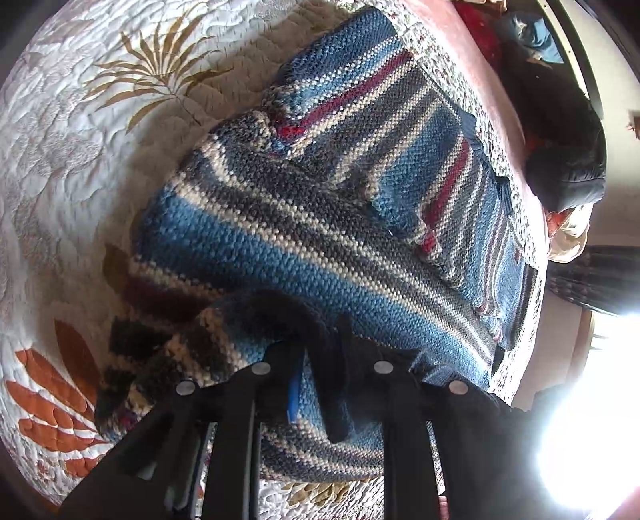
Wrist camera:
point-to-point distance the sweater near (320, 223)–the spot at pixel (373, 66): 4.9 inches
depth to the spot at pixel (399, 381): 2.8 inches
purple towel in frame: No
